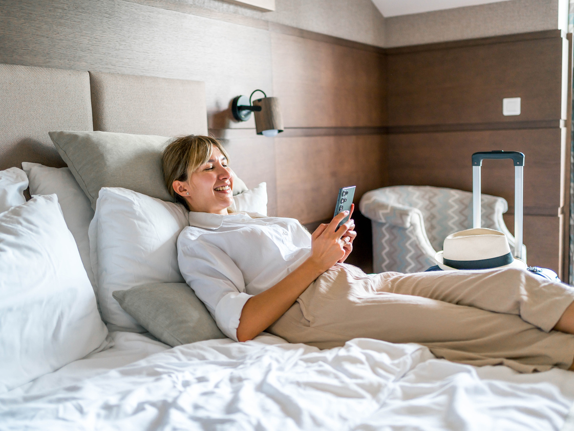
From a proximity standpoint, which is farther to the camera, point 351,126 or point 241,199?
point 351,126

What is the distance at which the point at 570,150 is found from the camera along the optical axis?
322 cm

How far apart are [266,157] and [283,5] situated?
86cm

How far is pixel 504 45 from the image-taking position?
3262mm

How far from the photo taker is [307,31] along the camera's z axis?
2918 millimetres

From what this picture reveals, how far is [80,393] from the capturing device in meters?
0.96

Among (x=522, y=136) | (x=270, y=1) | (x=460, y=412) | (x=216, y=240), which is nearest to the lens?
(x=460, y=412)

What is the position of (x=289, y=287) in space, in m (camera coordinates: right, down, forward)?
(0.01, 0.20, 1.37)

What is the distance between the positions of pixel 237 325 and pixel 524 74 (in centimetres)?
280

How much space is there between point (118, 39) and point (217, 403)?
4.93 feet

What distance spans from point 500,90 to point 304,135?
141 cm

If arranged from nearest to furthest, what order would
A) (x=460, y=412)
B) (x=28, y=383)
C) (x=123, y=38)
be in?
(x=460, y=412) → (x=28, y=383) → (x=123, y=38)

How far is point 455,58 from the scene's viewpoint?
3.42 meters

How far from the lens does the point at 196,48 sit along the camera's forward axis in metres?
2.22

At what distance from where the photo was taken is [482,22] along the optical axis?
3319 millimetres

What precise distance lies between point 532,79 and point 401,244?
1.42 metres

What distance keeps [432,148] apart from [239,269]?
248cm

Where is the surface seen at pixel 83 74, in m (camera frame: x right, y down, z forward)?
(-0.70, -0.49, 1.69)

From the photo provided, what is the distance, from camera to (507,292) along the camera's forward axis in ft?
3.88

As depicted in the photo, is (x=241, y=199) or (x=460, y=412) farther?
(x=241, y=199)

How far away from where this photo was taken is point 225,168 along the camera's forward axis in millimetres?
1765

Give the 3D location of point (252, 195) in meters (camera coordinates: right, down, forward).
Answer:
(-0.14, -0.08, 2.02)

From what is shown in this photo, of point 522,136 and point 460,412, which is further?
point 522,136
